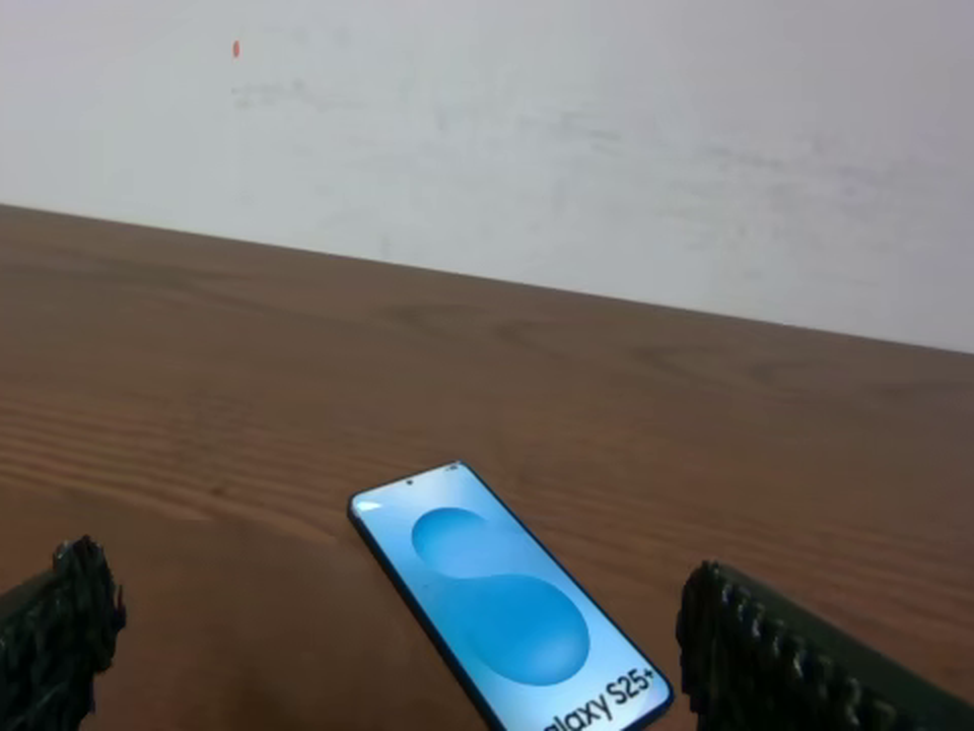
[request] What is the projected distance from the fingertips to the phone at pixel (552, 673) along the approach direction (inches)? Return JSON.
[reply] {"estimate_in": 4.4}
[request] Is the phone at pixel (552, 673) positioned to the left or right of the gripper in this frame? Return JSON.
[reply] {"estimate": "right"}
